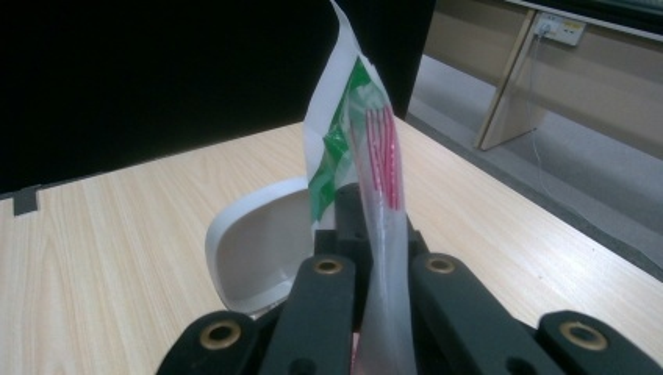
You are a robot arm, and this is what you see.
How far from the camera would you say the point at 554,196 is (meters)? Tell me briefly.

Around 1.54 m.

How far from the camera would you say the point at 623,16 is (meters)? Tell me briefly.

Around 1.02 m.

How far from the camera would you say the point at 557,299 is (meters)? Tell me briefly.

Around 0.34 m.

